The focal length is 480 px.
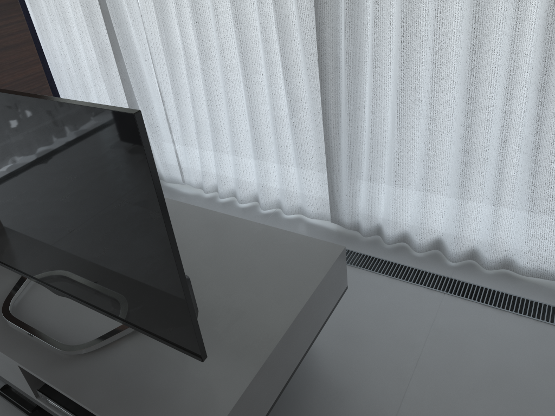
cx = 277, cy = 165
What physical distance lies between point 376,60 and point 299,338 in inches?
46.1

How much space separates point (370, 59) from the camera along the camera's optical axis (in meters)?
2.05

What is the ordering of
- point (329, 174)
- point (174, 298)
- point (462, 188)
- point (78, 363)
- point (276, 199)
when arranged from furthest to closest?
point (276, 199) > point (329, 174) > point (462, 188) > point (78, 363) > point (174, 298)

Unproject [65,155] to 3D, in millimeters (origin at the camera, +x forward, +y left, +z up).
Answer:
(1115, 494, 22)

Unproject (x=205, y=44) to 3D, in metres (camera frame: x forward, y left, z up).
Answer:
(2.50, 0.38, 0.63)

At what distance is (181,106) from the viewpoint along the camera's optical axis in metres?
2.81

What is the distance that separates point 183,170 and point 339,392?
1.78m

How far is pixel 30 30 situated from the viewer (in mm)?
3101

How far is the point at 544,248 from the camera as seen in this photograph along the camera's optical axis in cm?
205

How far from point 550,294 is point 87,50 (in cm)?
288

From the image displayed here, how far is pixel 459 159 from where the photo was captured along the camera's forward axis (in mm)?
2023

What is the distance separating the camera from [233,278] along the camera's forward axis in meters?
1.64

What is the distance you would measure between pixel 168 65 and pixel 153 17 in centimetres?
28

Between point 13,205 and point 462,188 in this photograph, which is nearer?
point 13,205

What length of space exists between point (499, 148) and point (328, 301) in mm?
935

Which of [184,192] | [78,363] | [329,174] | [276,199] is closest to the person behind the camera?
[78,363]

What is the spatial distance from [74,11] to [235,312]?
7.49ft

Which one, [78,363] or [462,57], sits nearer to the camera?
[78,363]

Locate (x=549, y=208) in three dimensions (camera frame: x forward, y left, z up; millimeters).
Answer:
(1958, -1114, -176)

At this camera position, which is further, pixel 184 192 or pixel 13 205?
pixel 184 192

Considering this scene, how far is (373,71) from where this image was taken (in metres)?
2.05

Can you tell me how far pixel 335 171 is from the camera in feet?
8.03

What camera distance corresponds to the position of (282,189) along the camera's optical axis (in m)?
2.70
